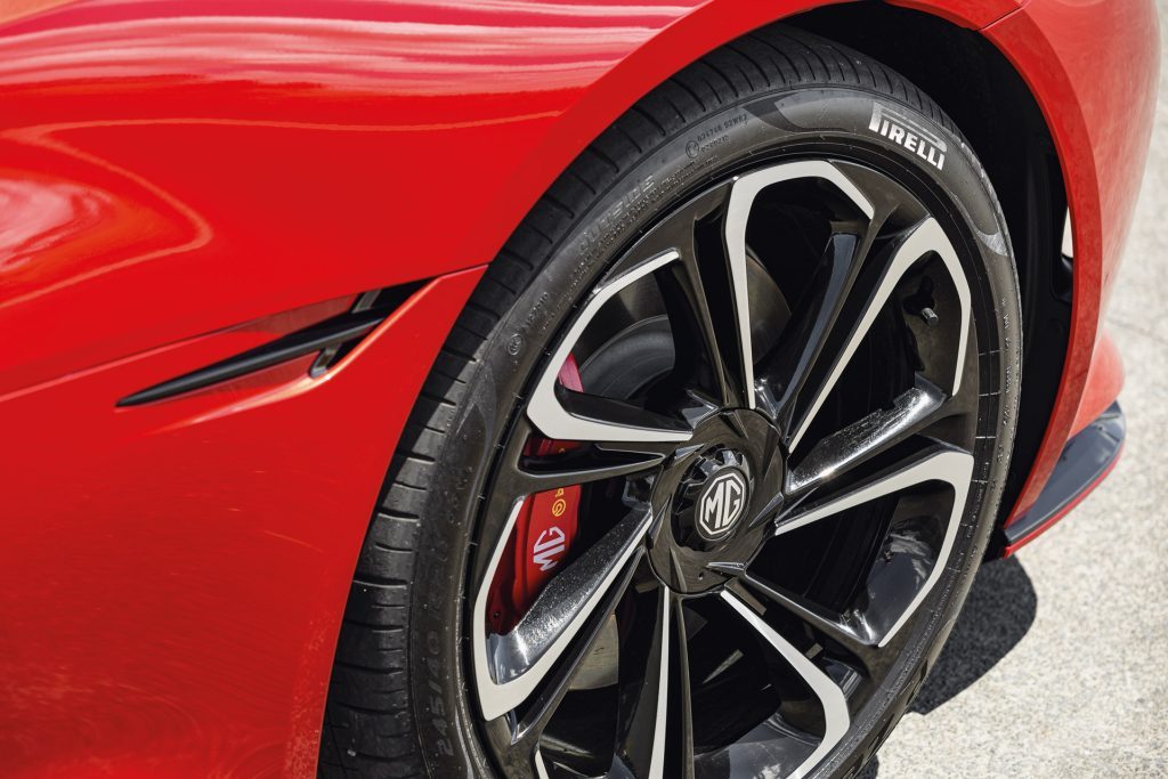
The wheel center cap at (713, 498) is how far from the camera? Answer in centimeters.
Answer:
150.2
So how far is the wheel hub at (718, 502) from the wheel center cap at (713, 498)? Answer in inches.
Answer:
0.3
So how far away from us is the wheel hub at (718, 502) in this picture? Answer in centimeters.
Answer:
150.7
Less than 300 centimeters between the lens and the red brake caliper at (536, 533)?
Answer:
Yes
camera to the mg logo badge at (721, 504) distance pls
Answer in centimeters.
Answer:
151.0
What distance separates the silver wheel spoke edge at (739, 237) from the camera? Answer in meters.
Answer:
1.421
